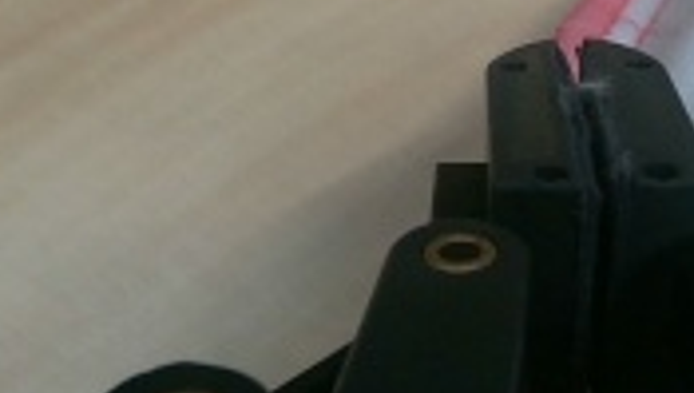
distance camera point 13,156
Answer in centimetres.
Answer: 15.1
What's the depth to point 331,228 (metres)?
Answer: 0.140
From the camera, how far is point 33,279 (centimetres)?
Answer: 14.2
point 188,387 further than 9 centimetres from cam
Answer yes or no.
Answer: no
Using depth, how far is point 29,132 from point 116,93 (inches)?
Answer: 0.6
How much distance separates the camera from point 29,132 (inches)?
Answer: 6.0
